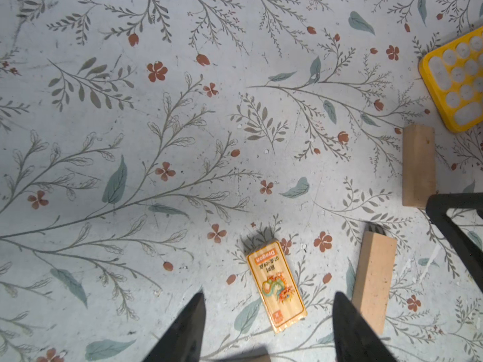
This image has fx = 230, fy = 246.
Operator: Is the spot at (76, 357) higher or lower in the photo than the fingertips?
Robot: lower
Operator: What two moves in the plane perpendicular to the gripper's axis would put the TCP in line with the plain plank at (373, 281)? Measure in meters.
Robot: right 0.090 / down 0.073
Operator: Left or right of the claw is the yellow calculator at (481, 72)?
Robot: right
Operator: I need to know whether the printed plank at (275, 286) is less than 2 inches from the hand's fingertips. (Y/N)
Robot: N
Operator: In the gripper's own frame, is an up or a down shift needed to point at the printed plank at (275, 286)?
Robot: down
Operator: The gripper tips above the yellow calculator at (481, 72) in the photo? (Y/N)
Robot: N
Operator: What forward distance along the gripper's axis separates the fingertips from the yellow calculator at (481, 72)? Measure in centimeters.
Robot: 20.3
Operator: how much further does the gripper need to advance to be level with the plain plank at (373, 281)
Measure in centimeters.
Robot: 7.2
